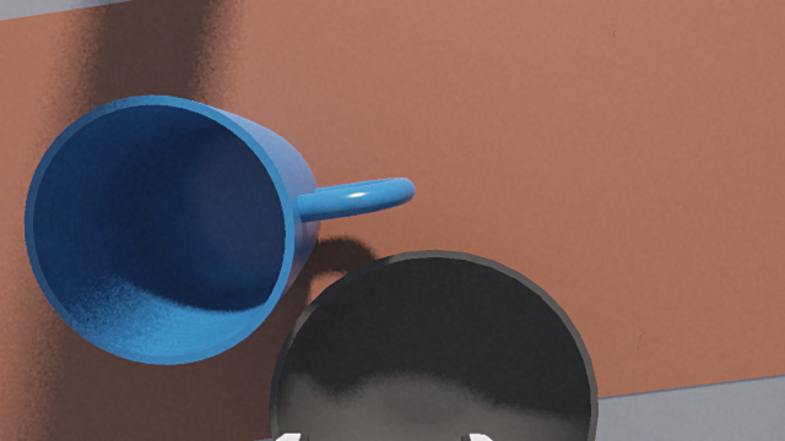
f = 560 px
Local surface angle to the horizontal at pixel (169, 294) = 87°
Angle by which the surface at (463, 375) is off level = 0°
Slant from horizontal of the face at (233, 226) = 0°
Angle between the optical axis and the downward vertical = 6°
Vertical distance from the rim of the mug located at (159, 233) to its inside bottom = 0.074 m
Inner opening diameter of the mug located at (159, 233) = 0.084 m
